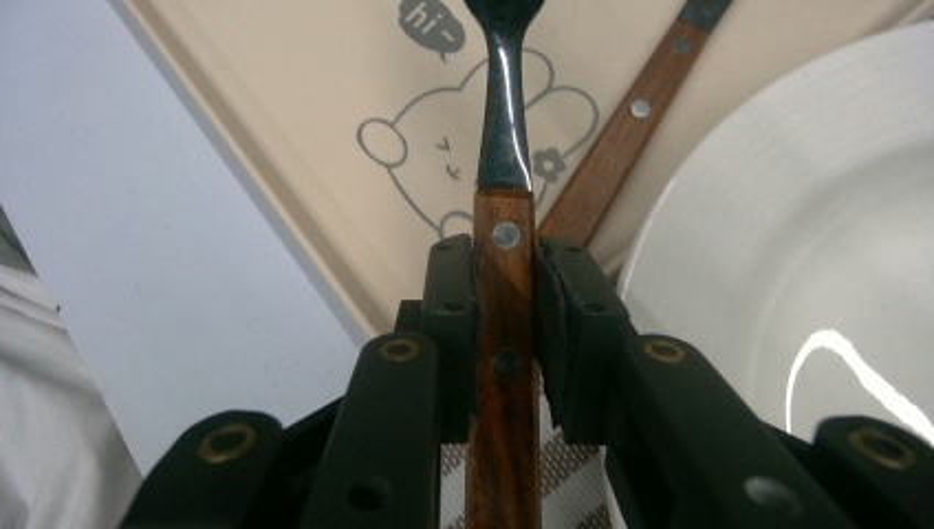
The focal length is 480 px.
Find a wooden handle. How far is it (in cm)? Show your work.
Location: (576, 214)
Endpoints: (606, 123), (644, 146)
Size in pixels = sqrt((644 - 606)**2 + (146 - 123)**2) = 44 px
Real size ~ 1.4 cm
Distance = focal length * real size / size in pixels = 480 * 1.4 / 44 = 15.3 cm
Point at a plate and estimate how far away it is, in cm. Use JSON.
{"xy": [780, 270], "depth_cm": 12.8}
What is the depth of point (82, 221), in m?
0.18
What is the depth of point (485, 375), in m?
0.09
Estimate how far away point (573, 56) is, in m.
0.17
